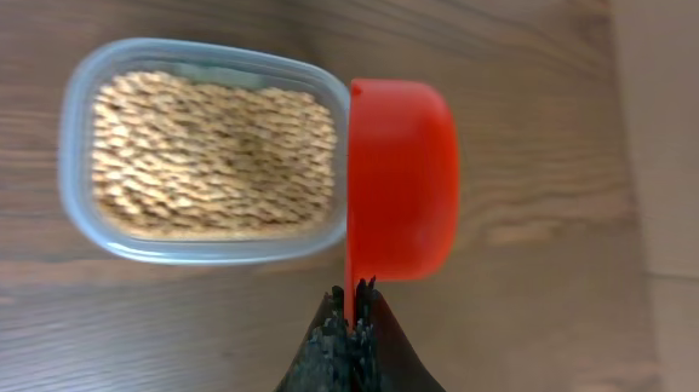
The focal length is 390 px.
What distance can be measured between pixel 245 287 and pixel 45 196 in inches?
5.39

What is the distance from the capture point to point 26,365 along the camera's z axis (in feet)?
0.73

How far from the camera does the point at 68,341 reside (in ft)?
0.76

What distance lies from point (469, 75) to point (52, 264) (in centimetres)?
39.1

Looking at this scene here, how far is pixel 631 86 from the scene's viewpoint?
0.53 metres

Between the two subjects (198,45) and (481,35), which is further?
(481,35)

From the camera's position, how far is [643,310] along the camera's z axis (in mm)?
513

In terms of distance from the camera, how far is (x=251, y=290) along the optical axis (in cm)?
28.4

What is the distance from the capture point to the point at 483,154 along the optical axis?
410 millimetres

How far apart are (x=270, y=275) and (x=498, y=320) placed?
0.24 meters

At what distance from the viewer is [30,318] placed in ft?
0.73

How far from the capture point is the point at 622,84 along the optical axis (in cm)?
53.9

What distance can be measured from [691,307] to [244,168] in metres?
0.56

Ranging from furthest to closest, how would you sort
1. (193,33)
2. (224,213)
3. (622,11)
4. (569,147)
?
(622,11), (569,147), (193,33), (224,213)

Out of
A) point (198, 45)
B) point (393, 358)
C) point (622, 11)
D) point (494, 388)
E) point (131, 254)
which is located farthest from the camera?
point (622, 11)

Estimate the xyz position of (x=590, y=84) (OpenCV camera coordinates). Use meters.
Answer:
(0.315, -0.146, 0.513)

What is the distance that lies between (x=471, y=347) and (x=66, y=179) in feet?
1.15

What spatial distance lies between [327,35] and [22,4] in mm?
210

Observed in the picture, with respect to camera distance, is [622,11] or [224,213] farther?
[622,11]

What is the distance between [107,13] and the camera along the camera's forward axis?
254 millimetres

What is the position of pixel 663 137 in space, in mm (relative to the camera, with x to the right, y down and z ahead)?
(398, -75, 502)

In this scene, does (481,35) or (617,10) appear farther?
(617,10)

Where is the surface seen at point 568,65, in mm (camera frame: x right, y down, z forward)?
(276, -164, 494)
